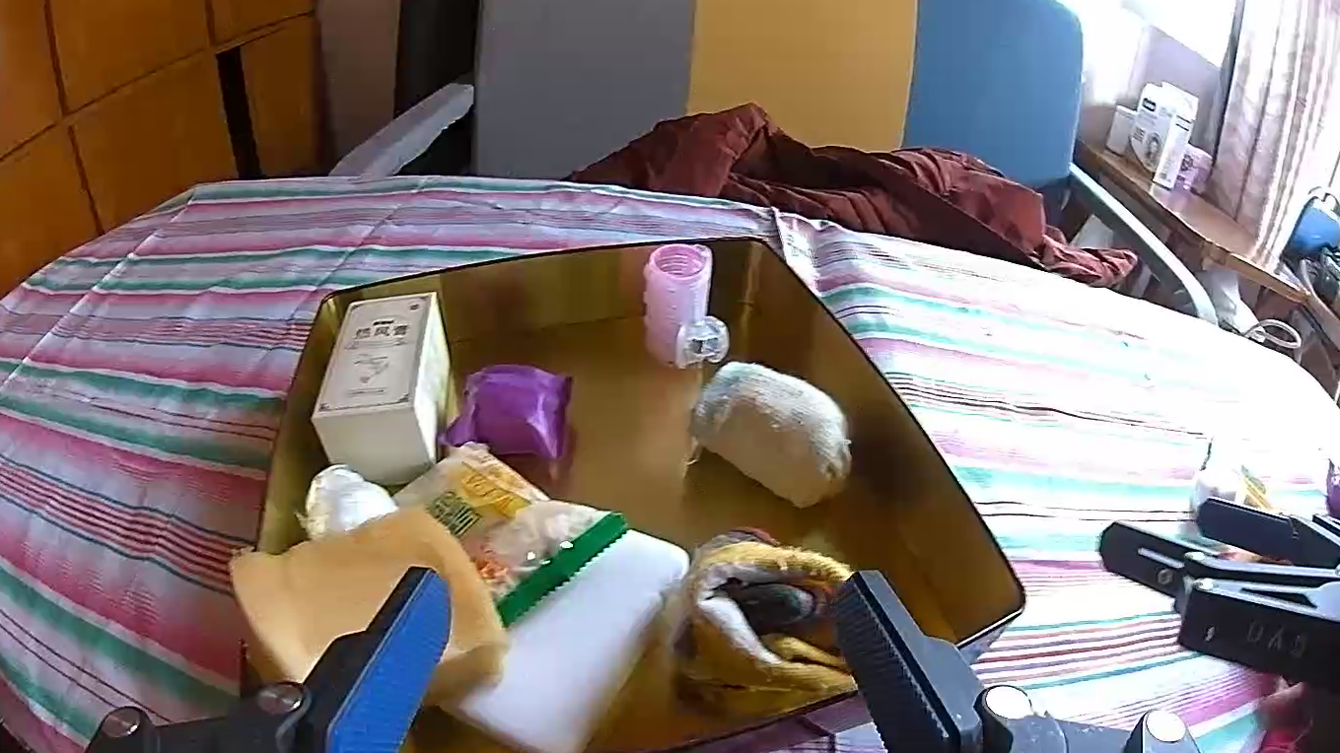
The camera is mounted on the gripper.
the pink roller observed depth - 12.6 inches
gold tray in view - Y
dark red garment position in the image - <853, 182>
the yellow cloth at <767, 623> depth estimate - 6.8 inches
